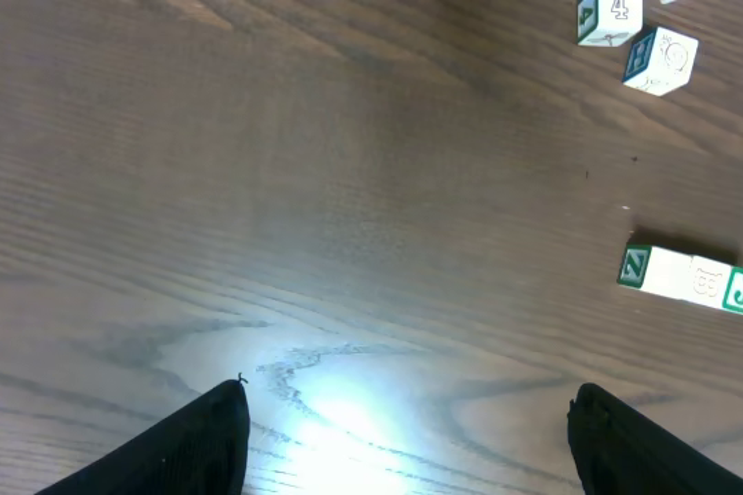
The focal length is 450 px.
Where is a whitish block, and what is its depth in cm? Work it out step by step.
Position in the image: (610, 33)
Edges: (578, 23), (641, 23)
Span in the image = 641 - 578 = 63 px
Physical span: about 3.9 cm
Distance = focal length * physical span / span in the image = 450 * 3.9 / 63 = 27.9 cm
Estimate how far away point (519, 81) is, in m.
0.309
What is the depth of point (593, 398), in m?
0.087
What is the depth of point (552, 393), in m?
0.322
